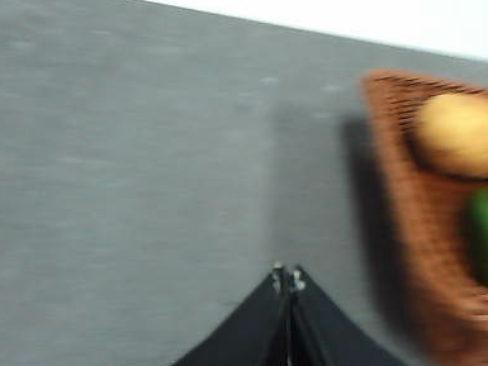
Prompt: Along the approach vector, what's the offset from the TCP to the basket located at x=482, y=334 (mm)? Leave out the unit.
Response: 103

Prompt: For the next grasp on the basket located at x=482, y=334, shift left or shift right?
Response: right

